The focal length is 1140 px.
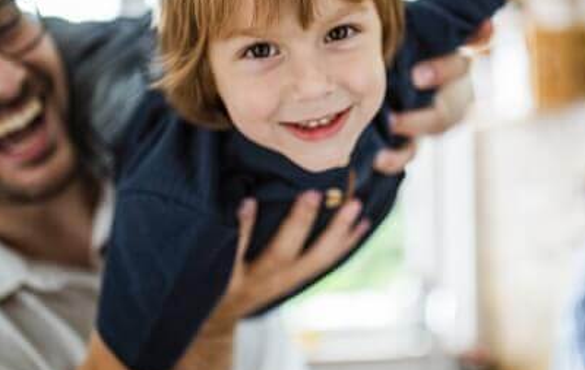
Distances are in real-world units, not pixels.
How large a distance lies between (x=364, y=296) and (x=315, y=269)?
154 centimetres

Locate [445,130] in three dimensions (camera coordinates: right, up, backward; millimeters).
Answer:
(99, 35, -730)

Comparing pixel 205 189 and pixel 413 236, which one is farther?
pixel 413 236

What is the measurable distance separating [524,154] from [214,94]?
2.06 m

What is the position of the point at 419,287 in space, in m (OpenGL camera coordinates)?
(0.26, -0.21, -2.30)

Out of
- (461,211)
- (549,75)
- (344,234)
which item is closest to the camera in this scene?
(344,234)

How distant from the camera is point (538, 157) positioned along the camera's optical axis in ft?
8.27

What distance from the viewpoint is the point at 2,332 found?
0.71 meters

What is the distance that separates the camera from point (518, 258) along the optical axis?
2.62 metres

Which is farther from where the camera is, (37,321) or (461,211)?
(461,211)

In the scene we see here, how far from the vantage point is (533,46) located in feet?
7.63

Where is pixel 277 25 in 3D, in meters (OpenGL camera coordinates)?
(-0.01, 0.07, -0.52)

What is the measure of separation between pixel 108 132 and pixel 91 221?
0.06 m

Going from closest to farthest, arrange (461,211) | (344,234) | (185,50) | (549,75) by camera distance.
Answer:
(185,50), (344,234), (549,75), (461,211)

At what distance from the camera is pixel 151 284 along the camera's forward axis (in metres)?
0.61

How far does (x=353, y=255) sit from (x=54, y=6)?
244mm

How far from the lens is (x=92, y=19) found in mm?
734

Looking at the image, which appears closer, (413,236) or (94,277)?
(94,277)

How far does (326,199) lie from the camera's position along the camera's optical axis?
67 cm

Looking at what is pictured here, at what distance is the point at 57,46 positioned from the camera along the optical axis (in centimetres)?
71

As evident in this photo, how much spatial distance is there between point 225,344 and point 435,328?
5.67 feet

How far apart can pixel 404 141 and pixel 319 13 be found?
0.19m

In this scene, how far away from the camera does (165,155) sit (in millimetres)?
634
